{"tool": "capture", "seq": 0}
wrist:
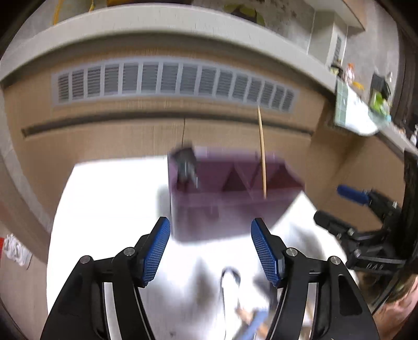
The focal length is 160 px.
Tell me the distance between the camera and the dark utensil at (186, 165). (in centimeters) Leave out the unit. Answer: 19.6
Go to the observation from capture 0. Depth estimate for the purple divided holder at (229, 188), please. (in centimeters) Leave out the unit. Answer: 23.9
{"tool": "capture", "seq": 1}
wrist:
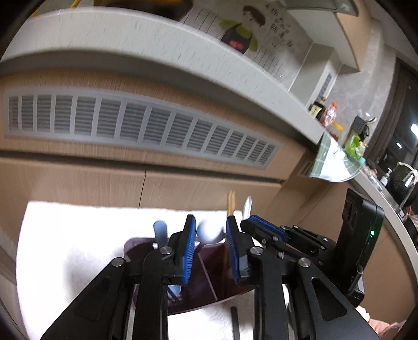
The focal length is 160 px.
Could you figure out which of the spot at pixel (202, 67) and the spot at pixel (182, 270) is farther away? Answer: spot at pixel (202, 67)
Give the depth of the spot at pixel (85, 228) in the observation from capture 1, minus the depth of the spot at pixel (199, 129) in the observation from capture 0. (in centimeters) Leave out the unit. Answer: -13.4
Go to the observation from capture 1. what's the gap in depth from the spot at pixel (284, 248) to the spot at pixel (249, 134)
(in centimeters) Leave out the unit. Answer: 16.9
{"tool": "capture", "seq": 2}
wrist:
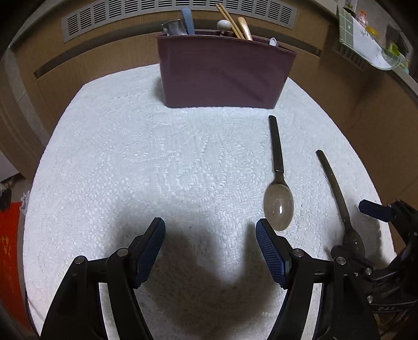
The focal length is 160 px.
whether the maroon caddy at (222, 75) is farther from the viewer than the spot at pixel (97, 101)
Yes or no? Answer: No.
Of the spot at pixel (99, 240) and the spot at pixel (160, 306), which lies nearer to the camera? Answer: spot at pixel (160, 306)
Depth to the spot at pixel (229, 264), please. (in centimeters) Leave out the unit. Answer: 11.1
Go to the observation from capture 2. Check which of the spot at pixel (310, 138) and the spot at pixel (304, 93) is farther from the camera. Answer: spot at pixel (304, 93)
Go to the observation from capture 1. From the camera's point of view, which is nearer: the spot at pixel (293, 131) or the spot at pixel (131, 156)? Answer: spot at pixel (131, 156)
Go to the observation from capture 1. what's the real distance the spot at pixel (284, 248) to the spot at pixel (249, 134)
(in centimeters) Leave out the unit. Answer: 23.0
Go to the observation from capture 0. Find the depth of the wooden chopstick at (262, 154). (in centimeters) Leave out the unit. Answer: 23.5
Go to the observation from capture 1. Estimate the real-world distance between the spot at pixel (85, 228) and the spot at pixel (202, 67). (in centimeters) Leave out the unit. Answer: 31.9
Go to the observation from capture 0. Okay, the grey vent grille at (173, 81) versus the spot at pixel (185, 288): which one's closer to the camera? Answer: spot at pixel (185, 288)
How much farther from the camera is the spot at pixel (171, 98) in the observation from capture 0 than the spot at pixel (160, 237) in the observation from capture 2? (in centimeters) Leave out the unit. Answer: 17.7
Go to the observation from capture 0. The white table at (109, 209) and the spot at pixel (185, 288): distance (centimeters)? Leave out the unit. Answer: 17.4
